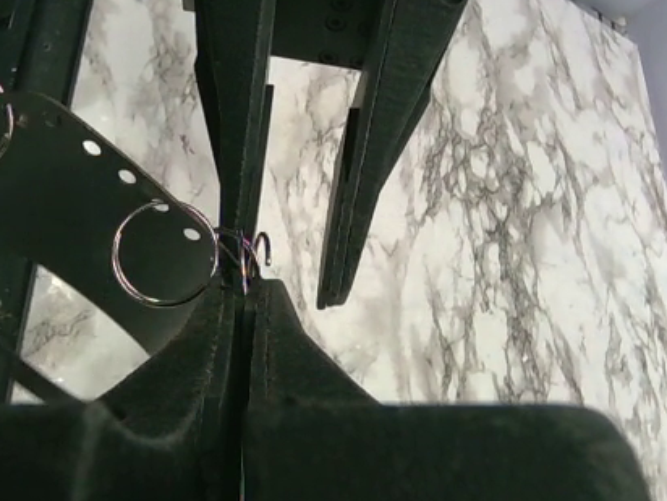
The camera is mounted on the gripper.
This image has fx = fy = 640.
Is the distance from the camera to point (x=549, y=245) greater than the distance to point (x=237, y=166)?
Yes.
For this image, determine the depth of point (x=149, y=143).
39.1 centimetres.
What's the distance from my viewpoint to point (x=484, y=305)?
54.1 centimetres.
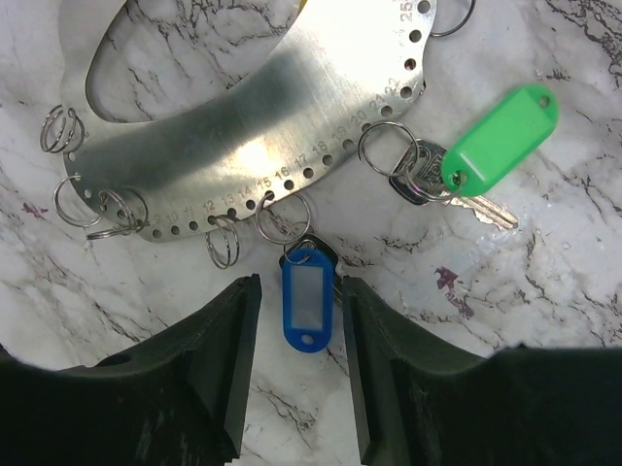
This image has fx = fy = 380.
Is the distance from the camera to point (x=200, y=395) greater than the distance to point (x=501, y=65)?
No.
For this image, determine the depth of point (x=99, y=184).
17.8 centimetres.
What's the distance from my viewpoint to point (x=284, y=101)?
15.7 centimetres.
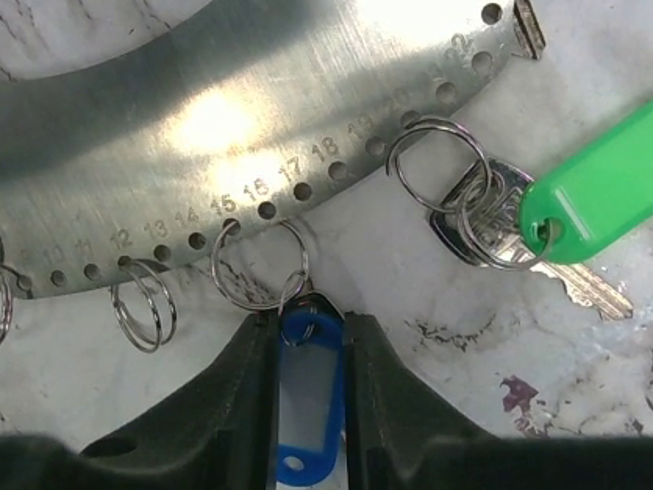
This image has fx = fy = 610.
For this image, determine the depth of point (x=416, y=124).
14.1 centimetres.
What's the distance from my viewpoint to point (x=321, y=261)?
15.1 centimetres.
